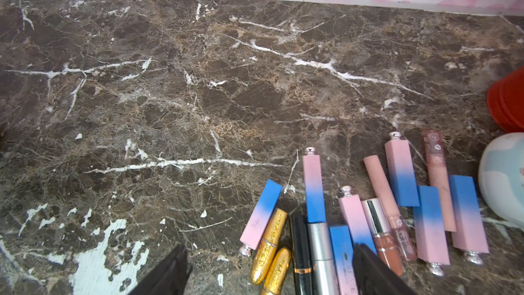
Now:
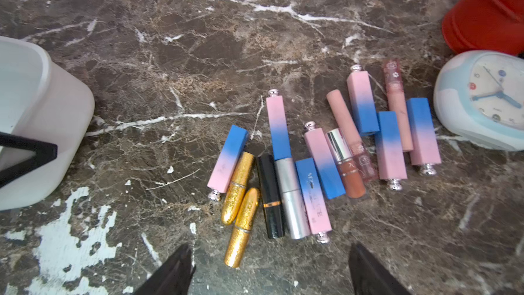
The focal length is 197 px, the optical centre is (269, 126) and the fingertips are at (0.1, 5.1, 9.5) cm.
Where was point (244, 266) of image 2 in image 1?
out of view
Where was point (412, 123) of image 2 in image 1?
[455, 202]
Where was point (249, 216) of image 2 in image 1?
[279, 280]
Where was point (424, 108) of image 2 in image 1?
[469, 187]
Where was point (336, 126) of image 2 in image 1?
[372, 194]
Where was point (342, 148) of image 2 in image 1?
[380, 220]
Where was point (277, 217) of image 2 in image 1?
[307, 286]
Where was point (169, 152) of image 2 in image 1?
[204, 195]
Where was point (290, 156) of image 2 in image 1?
[324, 221]
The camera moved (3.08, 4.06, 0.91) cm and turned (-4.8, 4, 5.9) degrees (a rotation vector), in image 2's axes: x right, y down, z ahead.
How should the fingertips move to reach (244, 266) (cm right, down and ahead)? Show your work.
In image 1: out of view, so can't triangulate
Estimated depth ≈ 20.9 cm
Right of the camera ≈ -2.6 cm
Down from the camera ≈ 13.9 cm
From the fingertips = (right, down, depth) - fingertips = (-2.6, 13.9, 20.9) - (0.1, 5.1, 9.5) = (-2.7, 8.8, 11.4) cm
Would closing now pinch that exact spot? no
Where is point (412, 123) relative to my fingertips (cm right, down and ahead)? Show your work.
In image 1: (455, 202)
Lens distortion: small, but non-square pixels can throw off triangulation
Estimated depth ≈ 22.2 cm
Right of the camera = (x - centre x) * depth / focal length = (412 - 269) * 22.2 / 197 = 16.1 cm
Down from the camera = (y - centre y) * depth / focal length = (123 - 126) * 22.2 / 197 = -0.3 cm
From the fingertips = (right, down, depth) - fingertips = (16.1, -0.3, 22.2) - (0.1, 5.1, 9.5) = (16.0, -5.4, 12.7) cm
Would closing now pinch that exact spot? no
